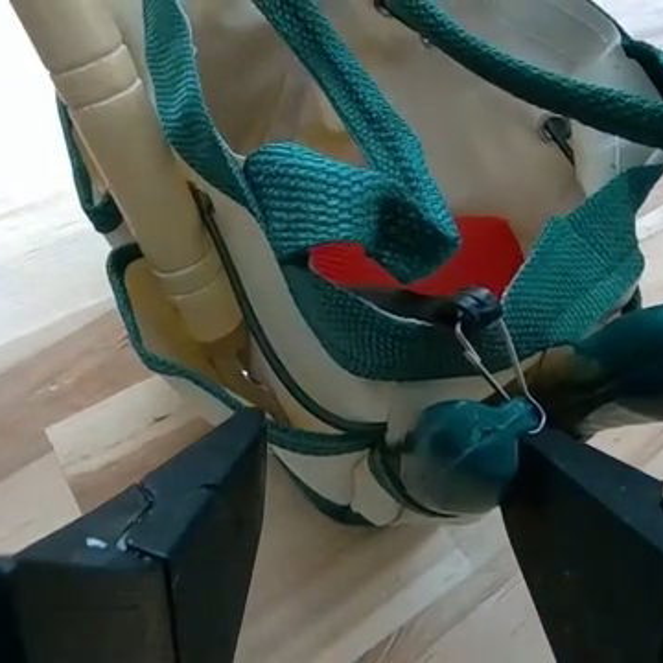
Along the tool's pointing axis, how far past the tip is the bag located at (389, 139)? (Unit: inches)
=> About 0.7 inches.
Gripper needs to face the bag located at (389, 139). What's the shift across and up/down? (Unit: inches)
=> Right: 0.1 inches, up: 2.1 inches.
